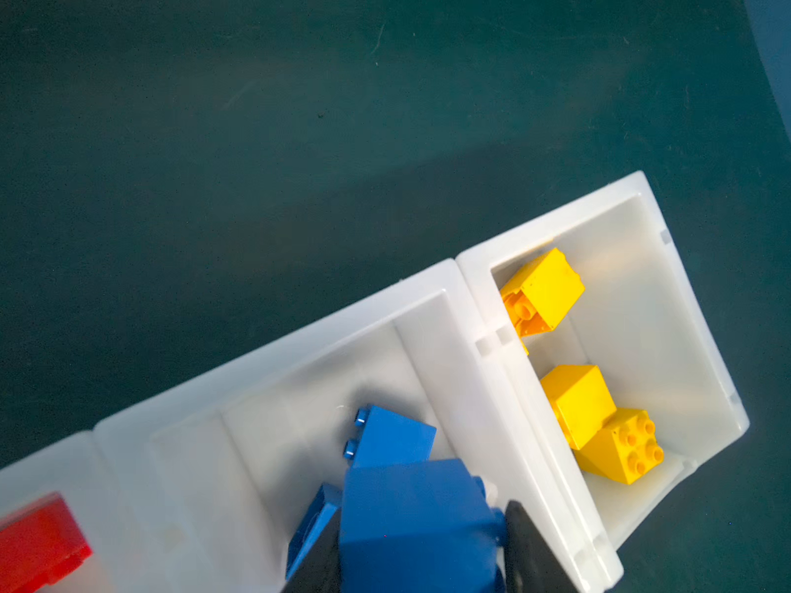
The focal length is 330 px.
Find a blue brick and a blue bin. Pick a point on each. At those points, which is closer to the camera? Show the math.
Blue brick: pixel (417, 517), depth ≈ 7.9 cm
Blue bin: pixel (289, 411), depth ≈ 17.2 cm
Compare the depths: 7.9 < 17.2
Closer: blue brick
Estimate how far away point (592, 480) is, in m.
0.226
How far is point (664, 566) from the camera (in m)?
0.243
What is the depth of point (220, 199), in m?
0.176
